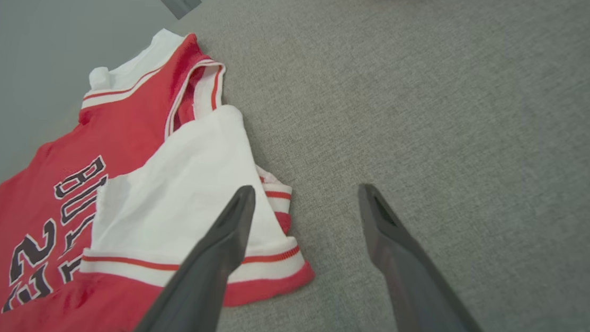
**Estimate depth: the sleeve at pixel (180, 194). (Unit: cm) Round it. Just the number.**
17

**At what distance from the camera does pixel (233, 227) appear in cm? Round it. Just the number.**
8

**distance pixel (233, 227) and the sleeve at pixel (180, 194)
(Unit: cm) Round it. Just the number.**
10

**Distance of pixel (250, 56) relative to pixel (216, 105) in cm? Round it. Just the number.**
6

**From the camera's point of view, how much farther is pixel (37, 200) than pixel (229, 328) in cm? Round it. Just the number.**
13

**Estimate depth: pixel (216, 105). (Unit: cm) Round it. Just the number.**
20

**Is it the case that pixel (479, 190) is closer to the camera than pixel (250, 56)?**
yes

